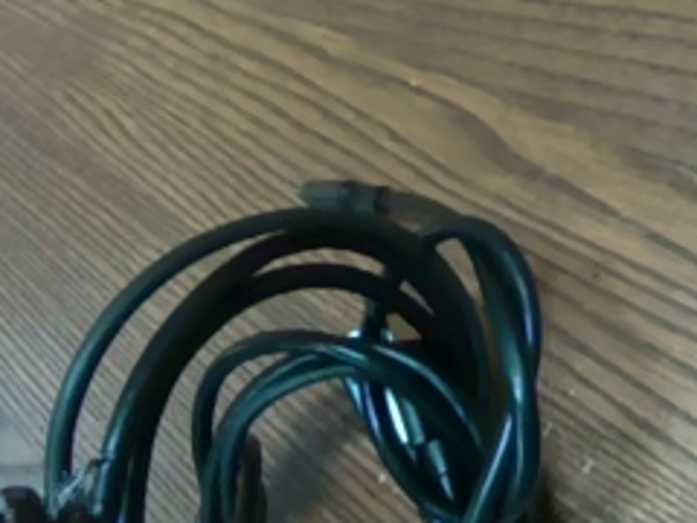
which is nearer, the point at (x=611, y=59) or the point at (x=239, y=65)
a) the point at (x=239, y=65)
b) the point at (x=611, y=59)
b
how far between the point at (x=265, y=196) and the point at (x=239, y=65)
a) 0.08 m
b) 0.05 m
b
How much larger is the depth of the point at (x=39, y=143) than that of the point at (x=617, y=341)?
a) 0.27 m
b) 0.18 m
b
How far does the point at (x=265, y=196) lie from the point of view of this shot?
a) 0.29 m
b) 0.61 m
a
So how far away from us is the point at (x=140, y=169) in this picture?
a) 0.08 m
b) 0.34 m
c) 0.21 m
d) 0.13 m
b
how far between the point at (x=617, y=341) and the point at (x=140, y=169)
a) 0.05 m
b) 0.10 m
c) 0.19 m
c
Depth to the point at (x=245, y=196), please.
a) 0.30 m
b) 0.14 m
a
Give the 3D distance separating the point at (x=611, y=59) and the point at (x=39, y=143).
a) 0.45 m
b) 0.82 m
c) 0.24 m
c
